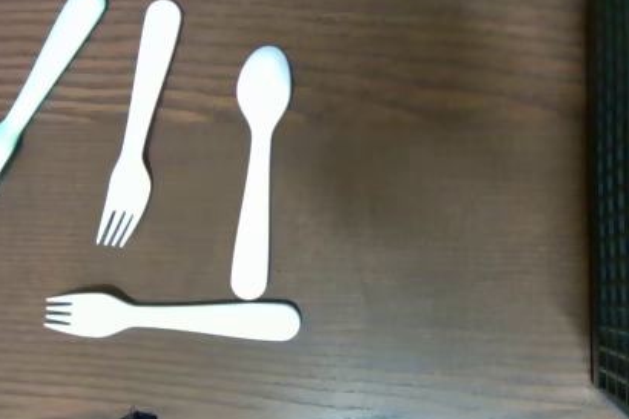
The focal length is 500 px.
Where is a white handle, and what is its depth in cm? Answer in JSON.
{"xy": [59, 56], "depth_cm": 31.6}
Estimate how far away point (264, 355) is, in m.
0.307
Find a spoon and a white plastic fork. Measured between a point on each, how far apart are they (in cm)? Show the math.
Spoon: pixel (264, 86), depth ≈ 31.4 cm
White plastic fork: pixel (86, 315), depth ≈ 30.7 cm
Offset in the image plane ≈ 18.1 cm
Depth offset = 31.4 − 30.7 = 0.7 cm
Distance = √(offset in the image plane² + depth offset²) = √(18.1² + 0.7²) = 18.1 cm
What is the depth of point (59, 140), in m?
0.315
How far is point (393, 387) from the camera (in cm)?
30.5
